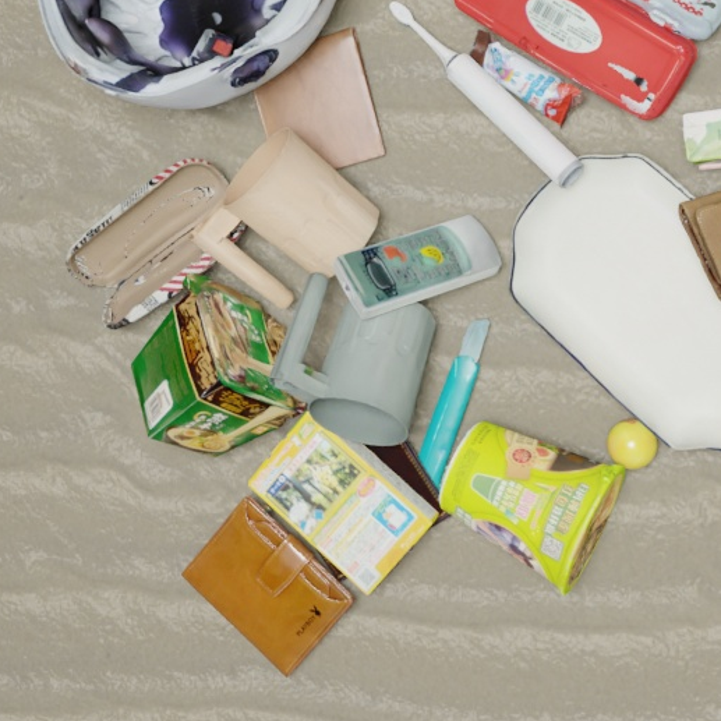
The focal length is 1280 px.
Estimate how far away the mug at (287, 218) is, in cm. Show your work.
Edge pixels: (336, 170), (238, 279)
Physical size ≈ 12.1 cm
Size in the image = √((336 - 238)² + (279 - 170)²) = 147 px
Depth = focal length × physical size / size in the image = 1280 × 12.1 / 147 = 105.4 cm
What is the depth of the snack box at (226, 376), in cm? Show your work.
Edge pixels: (213, 279), (213, 454)
Physical size ≈ 14.6 cm
Size in the image = 454 - 279 = 175 px
Depth = focal length × physical size / size in the image = 1280 × 14.6 / 175 = 106.8 cm
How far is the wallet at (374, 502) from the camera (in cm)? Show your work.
Edge pixels: (365, 445), (365, 594)
Physical size ≈ 12.6 cm
Size in the image = 594 - 445 = 149 px
Depth = focal length × physical size / size in the image = 1280 × 12.6 / 149 = 108.2 cm
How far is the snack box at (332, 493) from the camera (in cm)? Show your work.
Edge pixels: (277, 444), (404, 557)
Physical size ≈ 14.2 cm
Size in the image = √((404 - 277)² + (557 - 444)²) = 170 px
Depth = focal length × physical size / size in the image = 1280 × 14.2 / 170 = 106.9 cm
